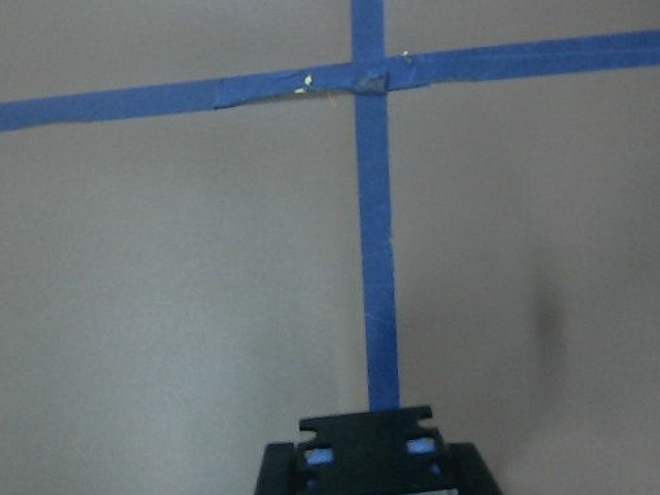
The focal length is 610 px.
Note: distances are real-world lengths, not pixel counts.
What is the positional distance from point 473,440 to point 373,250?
0.066 metres

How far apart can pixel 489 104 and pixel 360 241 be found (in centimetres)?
5.6

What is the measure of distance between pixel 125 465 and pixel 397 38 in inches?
6.64

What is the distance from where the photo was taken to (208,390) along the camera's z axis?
20.2 cm

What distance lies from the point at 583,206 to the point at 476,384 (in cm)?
6.2

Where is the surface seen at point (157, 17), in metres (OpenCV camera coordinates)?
(-0.056, -0.075, 0.199)

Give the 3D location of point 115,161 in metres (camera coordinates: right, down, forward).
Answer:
(-0.072, -0.029, 0.204)

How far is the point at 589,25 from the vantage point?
17.5 cm

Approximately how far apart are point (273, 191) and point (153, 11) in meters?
0.071

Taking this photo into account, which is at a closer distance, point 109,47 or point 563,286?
point 563,286

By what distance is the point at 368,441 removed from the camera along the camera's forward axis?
142 mm

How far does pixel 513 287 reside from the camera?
183 mm

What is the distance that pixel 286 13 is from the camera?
19.1cm

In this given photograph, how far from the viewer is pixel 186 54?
19.8cm

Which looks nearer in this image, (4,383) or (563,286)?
(563,286)

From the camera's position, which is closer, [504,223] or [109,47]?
[504,223]

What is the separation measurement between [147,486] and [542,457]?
13.2 centimetres

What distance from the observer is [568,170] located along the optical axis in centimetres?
17.8

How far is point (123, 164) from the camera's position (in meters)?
0.204

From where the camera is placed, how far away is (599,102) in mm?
176

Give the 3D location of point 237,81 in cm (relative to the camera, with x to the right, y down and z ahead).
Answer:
(-2.9, -5.3, 19.5)
